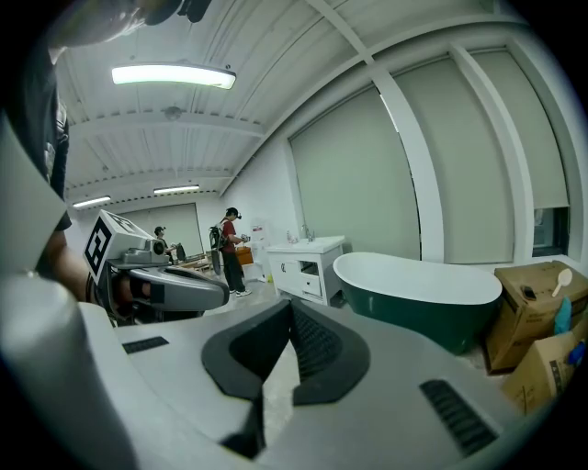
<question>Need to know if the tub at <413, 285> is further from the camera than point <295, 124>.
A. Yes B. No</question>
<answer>B.</answer>
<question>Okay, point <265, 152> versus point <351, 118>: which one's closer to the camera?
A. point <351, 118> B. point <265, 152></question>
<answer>A.</answer>
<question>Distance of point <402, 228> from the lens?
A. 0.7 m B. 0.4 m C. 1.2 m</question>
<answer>C.</answer>
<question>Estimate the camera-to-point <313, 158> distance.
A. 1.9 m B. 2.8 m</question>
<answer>A.</answer>
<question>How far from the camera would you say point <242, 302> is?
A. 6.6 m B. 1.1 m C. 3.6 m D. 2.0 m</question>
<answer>D.</answer>
